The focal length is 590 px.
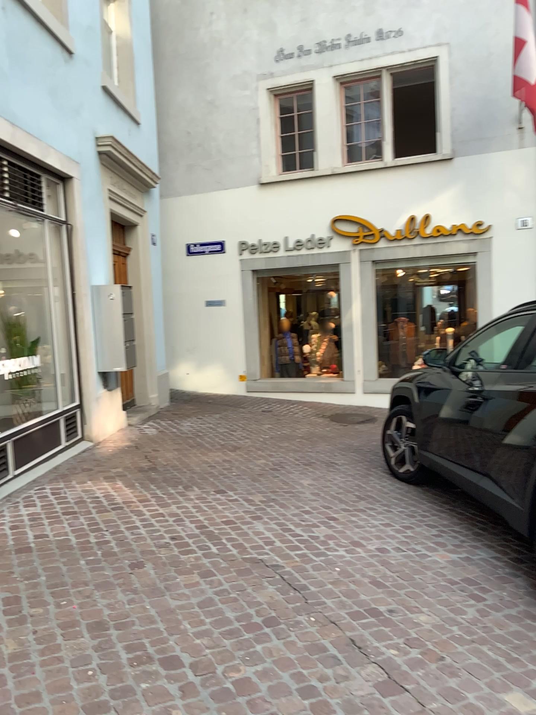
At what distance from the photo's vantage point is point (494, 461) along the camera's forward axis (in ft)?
12.4

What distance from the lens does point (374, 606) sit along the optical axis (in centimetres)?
289

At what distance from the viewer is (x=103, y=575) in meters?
3.06

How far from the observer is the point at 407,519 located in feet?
13.9

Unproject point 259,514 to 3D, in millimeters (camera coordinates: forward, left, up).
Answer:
(4164, 67, -1114)

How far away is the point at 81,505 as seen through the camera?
13.6 feet

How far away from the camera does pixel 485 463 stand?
151 inches

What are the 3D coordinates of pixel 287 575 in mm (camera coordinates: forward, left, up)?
(3180, -99, -1181)

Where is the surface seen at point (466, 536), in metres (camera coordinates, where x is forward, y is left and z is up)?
(4.00, -1.33, -1.22)

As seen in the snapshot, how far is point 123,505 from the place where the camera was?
164 inches

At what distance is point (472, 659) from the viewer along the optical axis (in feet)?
8.13

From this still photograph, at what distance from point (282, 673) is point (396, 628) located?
662 millimetres

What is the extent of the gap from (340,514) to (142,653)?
2.15m

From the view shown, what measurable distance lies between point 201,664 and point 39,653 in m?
0.65

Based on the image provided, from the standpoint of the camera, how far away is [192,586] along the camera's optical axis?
2.98 meters
